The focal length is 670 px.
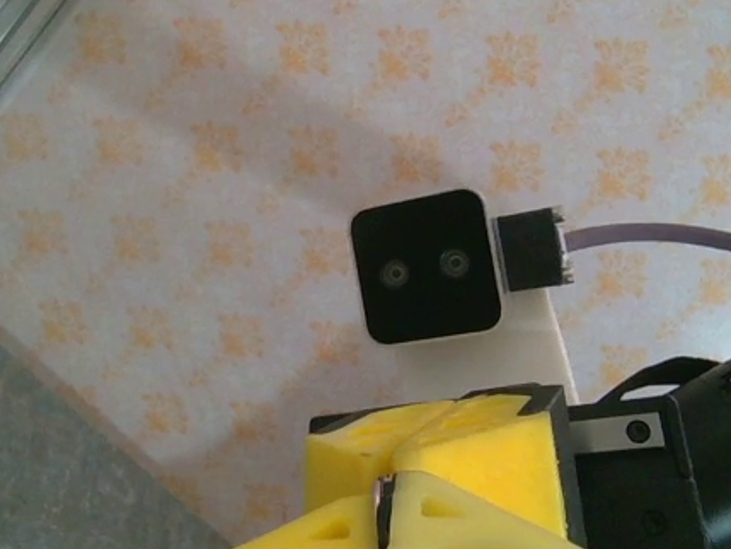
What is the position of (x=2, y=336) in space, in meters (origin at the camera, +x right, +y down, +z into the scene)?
(-0.380, 0.065, 0.704)

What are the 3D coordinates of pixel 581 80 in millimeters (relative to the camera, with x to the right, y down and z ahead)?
(191, -171, 583)

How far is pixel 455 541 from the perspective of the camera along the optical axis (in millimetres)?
74

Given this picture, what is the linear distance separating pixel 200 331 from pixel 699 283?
1.592 ft

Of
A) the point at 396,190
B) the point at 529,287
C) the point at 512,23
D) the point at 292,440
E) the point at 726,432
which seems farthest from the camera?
the point at 292,440

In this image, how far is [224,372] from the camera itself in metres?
0.689

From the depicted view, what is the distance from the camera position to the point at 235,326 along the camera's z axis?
0.676 metres

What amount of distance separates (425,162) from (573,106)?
140mm

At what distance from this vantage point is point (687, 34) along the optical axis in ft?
1.849

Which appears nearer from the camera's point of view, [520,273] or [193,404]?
[520,273]

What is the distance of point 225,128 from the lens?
2.054 ft

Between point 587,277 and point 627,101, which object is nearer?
point 627,101

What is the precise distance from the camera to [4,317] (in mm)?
699

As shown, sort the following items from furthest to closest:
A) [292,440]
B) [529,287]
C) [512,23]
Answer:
1. [292,440]
2. [512,23]
3. [529,287]

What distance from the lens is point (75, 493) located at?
23.33 inches

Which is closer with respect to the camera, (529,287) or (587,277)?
(529,287)

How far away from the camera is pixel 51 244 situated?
67.3 centimetres

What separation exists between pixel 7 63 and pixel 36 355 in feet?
0.965

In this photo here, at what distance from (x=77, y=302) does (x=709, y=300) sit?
62.0 cm

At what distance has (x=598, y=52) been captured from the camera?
22.66 inches

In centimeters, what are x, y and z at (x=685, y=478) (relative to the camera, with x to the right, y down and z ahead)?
(7.8, 5.0, 16.2)

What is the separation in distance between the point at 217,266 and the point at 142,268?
7.7 centimetres

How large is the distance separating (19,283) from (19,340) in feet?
0.202
